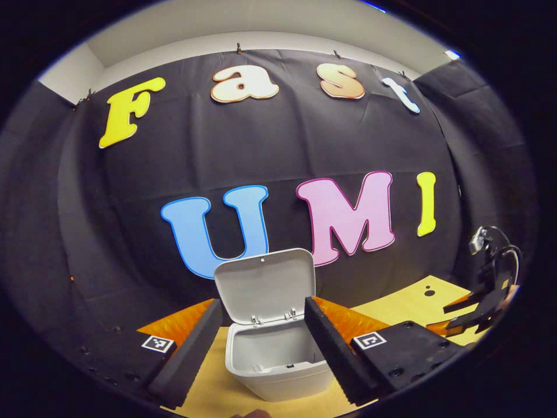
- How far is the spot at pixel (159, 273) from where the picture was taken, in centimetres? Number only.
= 50.8
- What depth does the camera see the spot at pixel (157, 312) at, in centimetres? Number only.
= 50.6
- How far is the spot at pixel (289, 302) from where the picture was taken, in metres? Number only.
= 0.354
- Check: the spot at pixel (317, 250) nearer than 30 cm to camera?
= Nope
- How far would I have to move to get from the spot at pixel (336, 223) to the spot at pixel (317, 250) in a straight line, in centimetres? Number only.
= 11.5
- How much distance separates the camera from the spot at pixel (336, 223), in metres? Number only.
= 0.572
